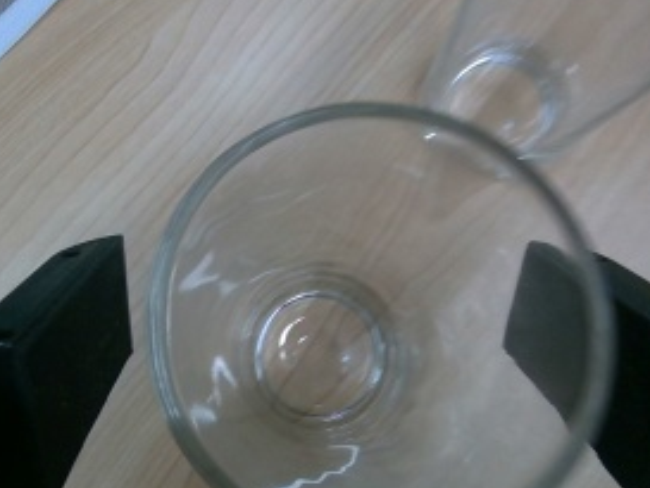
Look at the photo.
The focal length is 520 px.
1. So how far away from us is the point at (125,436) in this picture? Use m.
0.163 m
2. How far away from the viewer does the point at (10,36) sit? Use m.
0.196 m
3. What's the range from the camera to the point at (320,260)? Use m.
0.182 m
